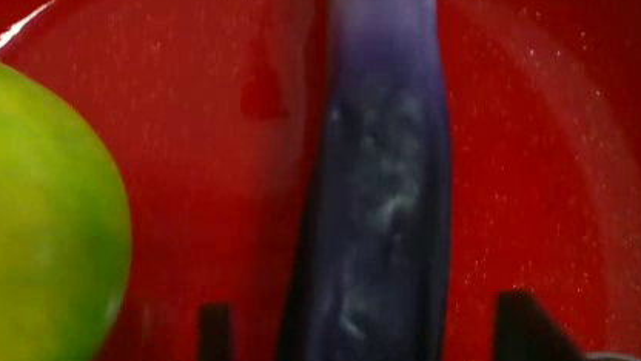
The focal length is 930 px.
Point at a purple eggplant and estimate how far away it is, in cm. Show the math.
Location: (376, 221)
Edge pixels: (315, 172), (450, 181)
Size in the image = √((450 - 315)² + (181 - 172)²) = 135 px
Physical size ≈ 3.0 cm
Distance from the camera = focal length × physical size / size in the image = 930 × 3.0 / 135 = 20.7 cm
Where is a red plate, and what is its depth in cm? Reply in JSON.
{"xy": [586, 82], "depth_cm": 23.9}
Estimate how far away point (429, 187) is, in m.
0.20
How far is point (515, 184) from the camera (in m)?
0.24
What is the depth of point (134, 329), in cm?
23.9
